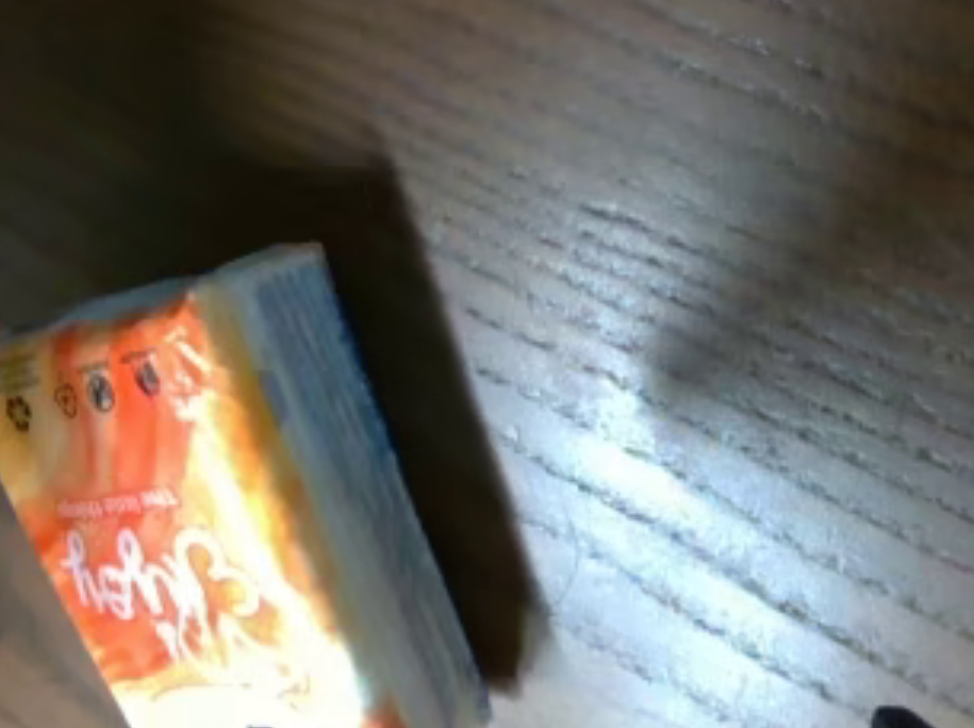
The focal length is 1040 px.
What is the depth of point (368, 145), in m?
0.129
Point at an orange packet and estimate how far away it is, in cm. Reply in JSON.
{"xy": [170, 413], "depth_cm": 11.8}
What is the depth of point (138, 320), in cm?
11.7
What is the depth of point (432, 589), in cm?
14.3
